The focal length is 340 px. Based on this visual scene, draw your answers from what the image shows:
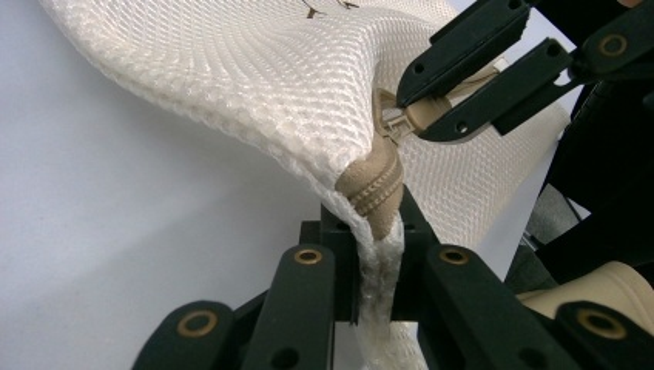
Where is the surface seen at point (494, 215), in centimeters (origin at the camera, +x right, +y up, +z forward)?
(9.2, -1.6, 18.3)

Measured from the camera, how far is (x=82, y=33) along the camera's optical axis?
8.9cm

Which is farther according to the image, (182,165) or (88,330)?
(182,165)

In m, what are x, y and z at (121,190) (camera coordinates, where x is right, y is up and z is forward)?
(-0.062, -0.002, 0.100)

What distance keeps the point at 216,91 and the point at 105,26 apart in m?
0.044

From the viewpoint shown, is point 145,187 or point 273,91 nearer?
point 273,91

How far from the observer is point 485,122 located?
0.290 feet

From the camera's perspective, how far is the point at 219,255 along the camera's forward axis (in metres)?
0.103

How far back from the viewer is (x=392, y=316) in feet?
0.265

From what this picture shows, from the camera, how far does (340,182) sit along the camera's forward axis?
72 millimetres

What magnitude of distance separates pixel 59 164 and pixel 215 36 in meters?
0.070

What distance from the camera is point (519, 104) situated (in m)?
0.086

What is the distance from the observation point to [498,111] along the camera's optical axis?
8.6 centimetres

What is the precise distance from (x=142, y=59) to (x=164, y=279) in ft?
0.198

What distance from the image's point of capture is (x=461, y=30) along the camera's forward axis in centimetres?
9.2

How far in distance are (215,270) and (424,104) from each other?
3.03 inches

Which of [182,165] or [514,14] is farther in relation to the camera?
[182,165]

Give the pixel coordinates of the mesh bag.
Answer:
[255,85]
